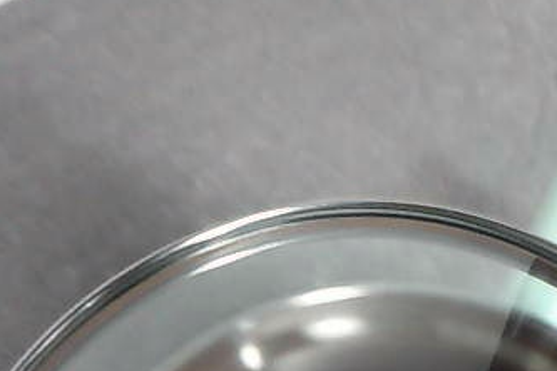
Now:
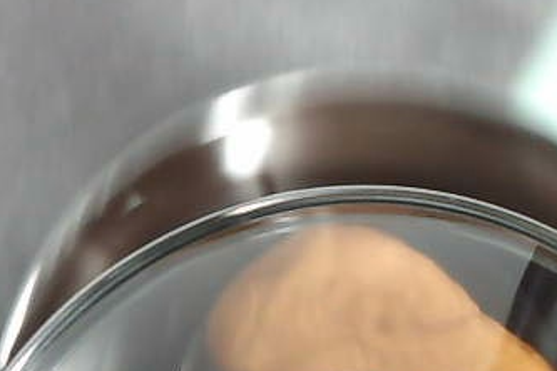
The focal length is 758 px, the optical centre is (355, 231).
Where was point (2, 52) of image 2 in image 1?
[15, 227]
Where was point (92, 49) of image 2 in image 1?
[103, 225]
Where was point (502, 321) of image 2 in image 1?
out of view
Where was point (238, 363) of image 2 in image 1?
out of view
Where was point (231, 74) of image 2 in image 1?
hidden
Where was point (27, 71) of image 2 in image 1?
[39, 245]
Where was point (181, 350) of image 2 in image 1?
out of view
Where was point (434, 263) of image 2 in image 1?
out of view
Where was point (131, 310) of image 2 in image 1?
out of view
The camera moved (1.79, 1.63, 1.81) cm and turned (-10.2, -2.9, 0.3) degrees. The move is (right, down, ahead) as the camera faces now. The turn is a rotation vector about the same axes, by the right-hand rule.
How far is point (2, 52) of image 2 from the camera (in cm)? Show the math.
In image 1: (15, 227)
Lens distortion: small
Corrected for the turn = (15, 227) rotated by (10.2, 2.9, -0.3) degrees = (55, 94)
Shift in x = 55 − 2 = 53 px
Pixels from centre = 55 − 355 = -300 px
Depth = (focal length × move right − pixels from centre × move ahead) / shift = (758 × 1.79 − (-300) × 1.81) / 53 = (1356.82 − (-543)) / 53 = 1899.82 / 53 = 35.8 cm
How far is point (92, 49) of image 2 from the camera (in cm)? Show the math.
In image 1: (103, 225)
Lens distortion: small
Corrected for the turn = (103, 225) rotated by (10.2, 2.9, -0.3) degrees = (141, 91)
Shift in x = 141 − 92 = 49 px
Pixels from centre = 141 − 355 = -214 px
Depth = (focal length × move right − pixels from centre × move ahead) / shift = (758 × 1.79 − (-214) × 1.81) / 49 = (1356.82 − (-387.34)) / 49 = 1744.16 / 49 = 35.6 cm
